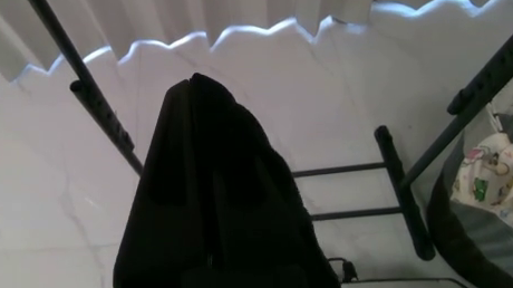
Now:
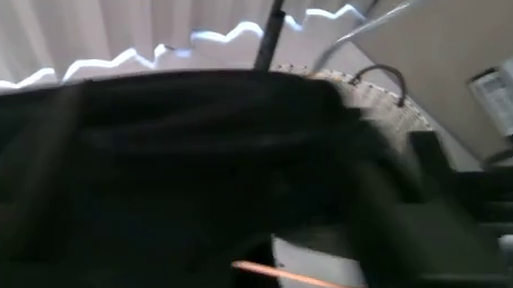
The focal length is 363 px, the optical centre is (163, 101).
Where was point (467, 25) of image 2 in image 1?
out of view
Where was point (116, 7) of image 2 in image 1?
out of view
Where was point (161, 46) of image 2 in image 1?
[328, 18]
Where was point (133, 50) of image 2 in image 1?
[294, 21]
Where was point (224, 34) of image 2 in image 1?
[416, 7]
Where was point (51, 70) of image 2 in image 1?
[204, 34]
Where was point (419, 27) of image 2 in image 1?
out of view
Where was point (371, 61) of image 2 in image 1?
out of view
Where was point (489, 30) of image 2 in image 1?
out of view
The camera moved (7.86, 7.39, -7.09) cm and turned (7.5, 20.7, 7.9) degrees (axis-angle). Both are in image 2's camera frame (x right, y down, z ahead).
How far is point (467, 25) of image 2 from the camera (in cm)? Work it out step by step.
In image 1: out of view, so can't triangulate
Depth ~ 130.4 cm
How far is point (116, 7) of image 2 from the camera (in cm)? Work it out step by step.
In image 1: out of view, so can't triangulate
Depth ~ 143.3 cm
